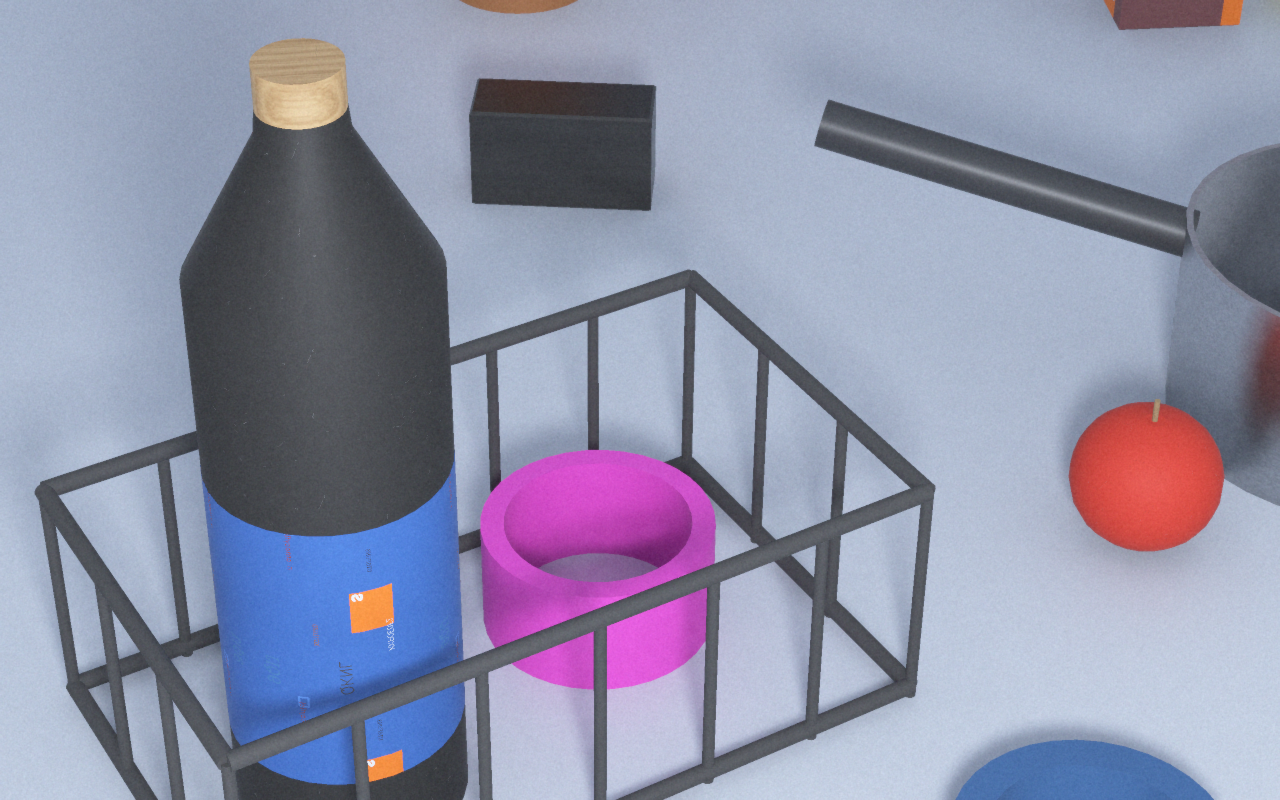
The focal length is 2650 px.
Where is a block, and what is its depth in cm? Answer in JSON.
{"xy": [563, 144], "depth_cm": 132.2}
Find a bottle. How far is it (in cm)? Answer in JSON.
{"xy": [326, 445], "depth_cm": 86.4}
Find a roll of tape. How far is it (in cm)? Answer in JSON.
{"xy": [592, 522], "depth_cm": 111.3}
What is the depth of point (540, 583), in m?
1.033
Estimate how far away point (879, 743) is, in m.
1.031
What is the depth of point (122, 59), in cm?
146.7
